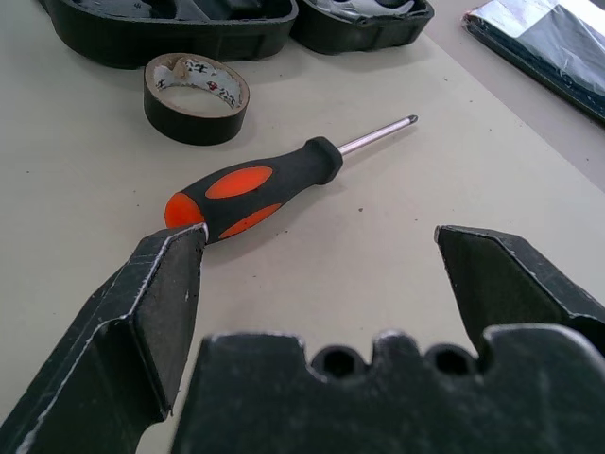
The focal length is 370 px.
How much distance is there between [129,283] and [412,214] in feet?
0.595

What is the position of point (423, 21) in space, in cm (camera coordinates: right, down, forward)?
(10.9, -17.6, 32.2)

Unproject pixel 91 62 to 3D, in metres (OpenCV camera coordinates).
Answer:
(-0.107, -0.084, 0.194)

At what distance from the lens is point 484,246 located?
0.263 feet

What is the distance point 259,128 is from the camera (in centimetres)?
21.2

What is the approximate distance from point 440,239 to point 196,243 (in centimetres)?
6.6

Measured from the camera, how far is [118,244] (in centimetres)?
14.5

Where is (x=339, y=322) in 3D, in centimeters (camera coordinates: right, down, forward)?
(1.8, 4.1, 15.8)

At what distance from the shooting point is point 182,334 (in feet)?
0.255

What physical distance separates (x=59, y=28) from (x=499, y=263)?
0.721ft

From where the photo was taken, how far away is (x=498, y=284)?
0.247 ft

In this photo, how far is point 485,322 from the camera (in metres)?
0.080

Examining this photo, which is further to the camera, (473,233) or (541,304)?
(473,233)

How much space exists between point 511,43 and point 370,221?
336mm

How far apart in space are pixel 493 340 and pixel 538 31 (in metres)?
0.509

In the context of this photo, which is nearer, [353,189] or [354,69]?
[353,189]

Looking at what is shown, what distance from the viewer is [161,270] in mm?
68

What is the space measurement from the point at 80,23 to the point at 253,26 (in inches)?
3.45

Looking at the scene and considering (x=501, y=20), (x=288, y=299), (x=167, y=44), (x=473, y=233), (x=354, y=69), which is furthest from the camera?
(x=501, y=20)

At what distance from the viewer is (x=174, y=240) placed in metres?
0.079

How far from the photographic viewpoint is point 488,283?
7.9 cm

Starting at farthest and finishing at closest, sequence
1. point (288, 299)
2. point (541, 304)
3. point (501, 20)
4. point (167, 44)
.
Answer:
1. point (501, 20)
2. point (167, 44)
3. point (288, 299)
4. point (541, 304)

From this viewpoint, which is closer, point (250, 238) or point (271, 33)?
point (250, 238)
